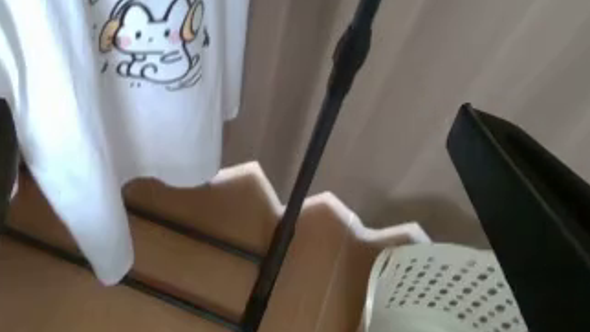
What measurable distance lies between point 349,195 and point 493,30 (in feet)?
1.901

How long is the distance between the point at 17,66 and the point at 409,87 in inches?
27.99

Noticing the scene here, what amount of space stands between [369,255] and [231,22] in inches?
30.84

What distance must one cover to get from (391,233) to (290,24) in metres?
0.622

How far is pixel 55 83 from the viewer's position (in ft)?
1.858

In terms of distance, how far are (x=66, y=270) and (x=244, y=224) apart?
0.421 m

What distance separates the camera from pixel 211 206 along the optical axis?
1.410 meters

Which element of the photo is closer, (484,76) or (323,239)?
(484,76)

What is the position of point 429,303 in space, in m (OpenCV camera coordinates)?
(0.266, 0.278, 1.262)

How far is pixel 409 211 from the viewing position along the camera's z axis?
4.488 feet

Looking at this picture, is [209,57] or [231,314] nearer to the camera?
[209,57]

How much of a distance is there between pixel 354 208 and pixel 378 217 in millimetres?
58

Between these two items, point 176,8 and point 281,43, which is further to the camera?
point 281,43

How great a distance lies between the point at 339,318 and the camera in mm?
1326

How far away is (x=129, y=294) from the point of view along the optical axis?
125.2 centimetres

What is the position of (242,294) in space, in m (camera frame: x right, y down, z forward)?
(-0.117, 0.281, 1.303)

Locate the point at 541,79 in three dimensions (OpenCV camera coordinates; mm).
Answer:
(366, -131, 963)

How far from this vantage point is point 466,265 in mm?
1130

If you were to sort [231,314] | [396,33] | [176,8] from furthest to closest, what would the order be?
[231,314], [396,33], [176,8]

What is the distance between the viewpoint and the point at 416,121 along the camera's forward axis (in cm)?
113.2

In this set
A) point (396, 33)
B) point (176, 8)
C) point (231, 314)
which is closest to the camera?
point (176, 8)

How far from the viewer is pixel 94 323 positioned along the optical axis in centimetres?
119.8

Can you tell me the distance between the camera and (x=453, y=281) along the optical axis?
1186mm
